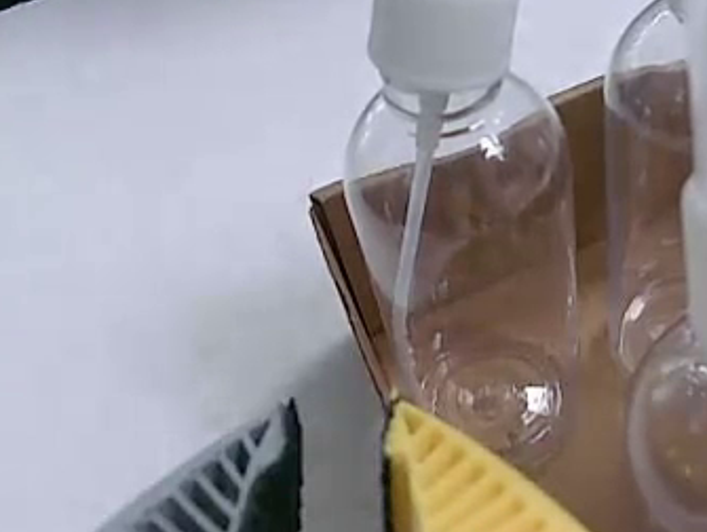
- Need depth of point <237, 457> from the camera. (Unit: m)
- 0.118 metres
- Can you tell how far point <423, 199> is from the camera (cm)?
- 16.2 centimetres
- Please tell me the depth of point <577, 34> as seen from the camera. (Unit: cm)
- 31.5 centimetres
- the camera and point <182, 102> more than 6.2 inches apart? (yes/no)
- yes
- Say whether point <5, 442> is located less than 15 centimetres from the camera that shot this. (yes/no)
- no
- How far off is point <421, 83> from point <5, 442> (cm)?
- 17.0 centimetres
